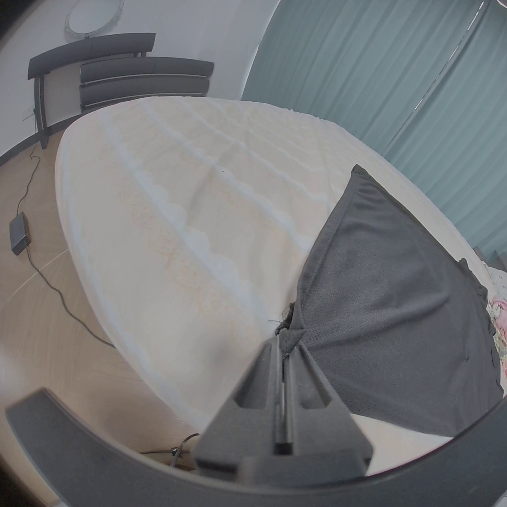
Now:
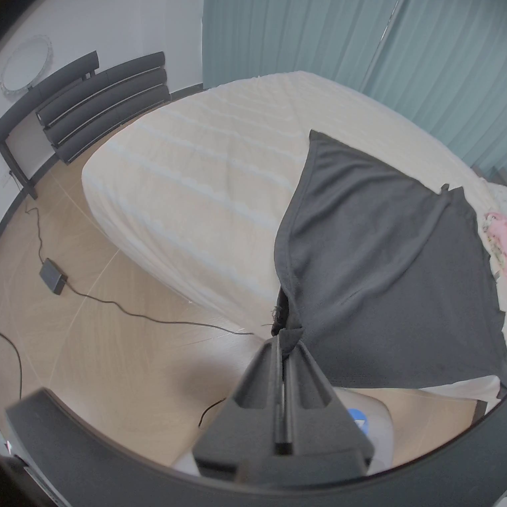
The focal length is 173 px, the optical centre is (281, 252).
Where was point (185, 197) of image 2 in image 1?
[125, 198]
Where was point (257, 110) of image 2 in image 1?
[279, 133]
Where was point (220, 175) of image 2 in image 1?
[192, 182]
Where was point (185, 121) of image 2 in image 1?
[192, 115]
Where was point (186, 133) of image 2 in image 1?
[184, 126]
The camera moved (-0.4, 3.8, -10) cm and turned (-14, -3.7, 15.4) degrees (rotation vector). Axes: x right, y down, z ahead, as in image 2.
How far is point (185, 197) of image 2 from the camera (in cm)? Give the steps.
In image 1: (125, 198)
Lens distortion: too large to triangulate
Depth ≈ 20.7 cm
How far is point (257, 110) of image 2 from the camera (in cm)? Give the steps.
In image 1: (279, 133)
Lens distortion: too large to triangulate
Depth ≈ 37.2 cm
